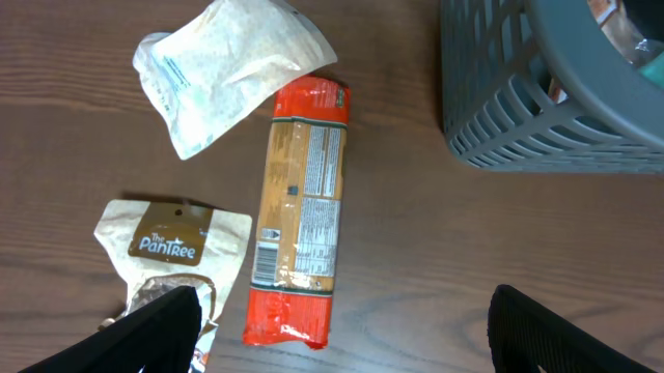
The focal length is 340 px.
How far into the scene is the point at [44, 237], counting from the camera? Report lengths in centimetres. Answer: 38.5 cm
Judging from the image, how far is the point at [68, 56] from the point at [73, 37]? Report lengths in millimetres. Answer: 25 mm
